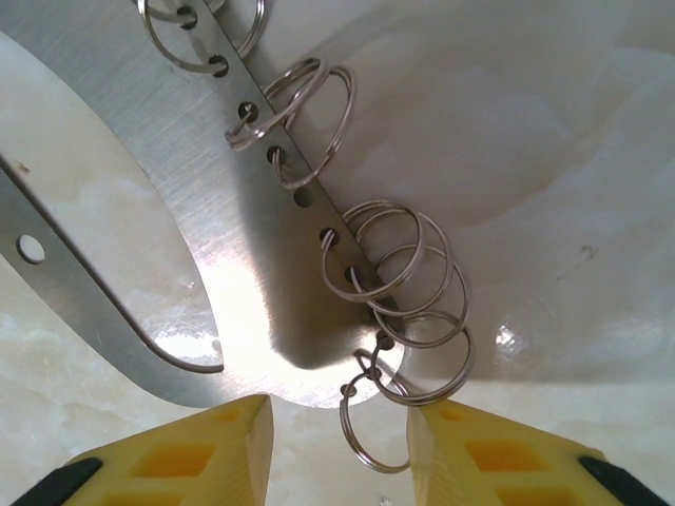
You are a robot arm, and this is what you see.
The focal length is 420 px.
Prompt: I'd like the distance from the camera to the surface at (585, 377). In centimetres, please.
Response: Depth: 9.7 centimetres.

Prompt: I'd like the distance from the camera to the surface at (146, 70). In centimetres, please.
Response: Depth: 8.6 centimetres.

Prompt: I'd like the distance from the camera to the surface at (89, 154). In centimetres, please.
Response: Depth: 9.5 centimetres.

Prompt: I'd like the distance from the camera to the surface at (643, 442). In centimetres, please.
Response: Depth: 10.1 centimetres.

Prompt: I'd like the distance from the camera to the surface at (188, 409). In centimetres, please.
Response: Depth: 11.9 centimetres.

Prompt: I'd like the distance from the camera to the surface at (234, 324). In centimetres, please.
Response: Depth: 10.5 centimetres.

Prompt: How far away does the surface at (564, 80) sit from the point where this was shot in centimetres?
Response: Around 7.6 centimetres.

